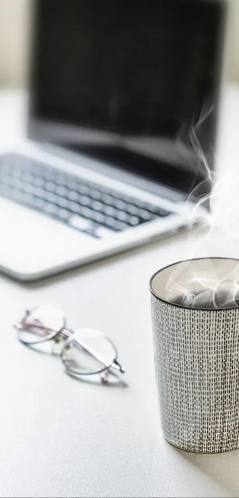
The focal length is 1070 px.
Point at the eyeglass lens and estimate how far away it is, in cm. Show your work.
Position in the image: (41, 324)
Edges: (19, 338), (62, 311)
Span in pixels = sqrt((62 - 19)**2 + (338 - 311)**2) = 51 px
True span ~ 5.2 cm
Distance from the camera = focal length * true span / span in pixels = 1070 * 5.2 / 51 = 109.1 cm
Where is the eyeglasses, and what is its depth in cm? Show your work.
Position in the image: (74, 342)
Edges: (23, 317), (124, 371)
Span in pixels = sqrt((124 - 23)**2 + (371 - 317)**2) = 115 px
True span ~ 11.3 cm
Distance from the camera = focal length * true span / span in pixels = 1070 * 11.3 / 115 = 105.1 cm
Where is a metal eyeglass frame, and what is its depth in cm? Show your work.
Position in the image: (69, 341)
Edges: (19, 322), (123, 372)
Span in pixels = sqrt((123 - 19)**2 + (372 - 322)**2) = 115 px
True span ~ 11.5 cm
Distance from the camera = focal length * true span / span in pixels = 1070 * 11.5 / 115 = 107.0 cm
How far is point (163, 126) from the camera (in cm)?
141.8
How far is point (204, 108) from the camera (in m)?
1.385
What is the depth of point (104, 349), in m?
1.052
